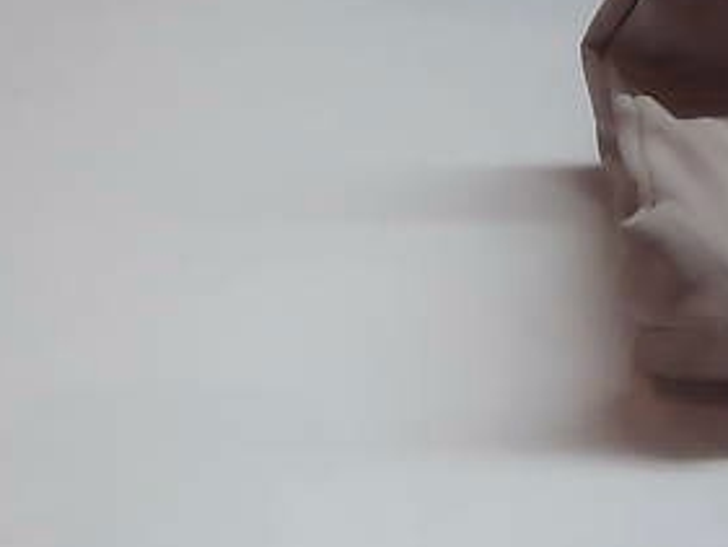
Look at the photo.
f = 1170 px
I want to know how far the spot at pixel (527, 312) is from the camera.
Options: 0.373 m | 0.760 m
0.373 m
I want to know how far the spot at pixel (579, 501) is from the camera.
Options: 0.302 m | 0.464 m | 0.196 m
0.302 m
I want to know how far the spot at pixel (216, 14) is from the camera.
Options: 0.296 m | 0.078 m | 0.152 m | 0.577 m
0.577 m
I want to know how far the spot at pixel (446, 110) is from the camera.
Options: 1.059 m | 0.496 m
0.496 m
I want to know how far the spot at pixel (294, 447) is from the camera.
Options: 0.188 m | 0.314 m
0.314 m
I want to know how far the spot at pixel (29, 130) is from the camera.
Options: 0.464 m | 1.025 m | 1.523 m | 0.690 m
0.464 m
